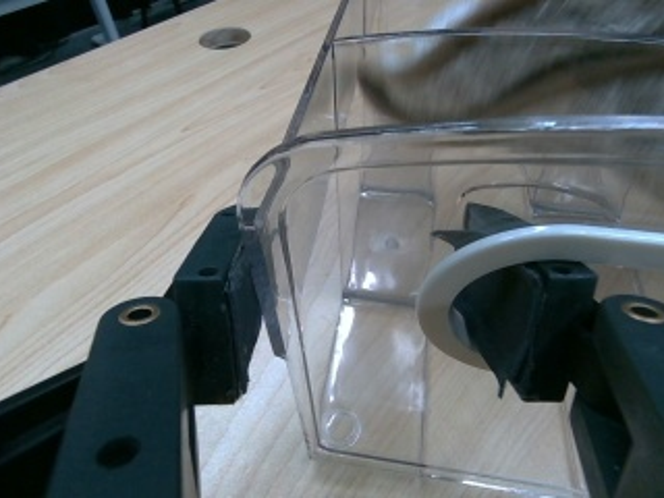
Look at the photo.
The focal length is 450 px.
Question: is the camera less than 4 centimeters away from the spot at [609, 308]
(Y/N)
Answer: N

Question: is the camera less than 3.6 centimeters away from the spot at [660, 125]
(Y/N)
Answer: N

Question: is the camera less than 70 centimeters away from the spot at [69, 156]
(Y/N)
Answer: Y

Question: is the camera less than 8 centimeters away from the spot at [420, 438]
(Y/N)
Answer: N

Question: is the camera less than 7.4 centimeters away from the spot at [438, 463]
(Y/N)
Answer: N

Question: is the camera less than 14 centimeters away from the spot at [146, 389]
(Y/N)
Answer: Y

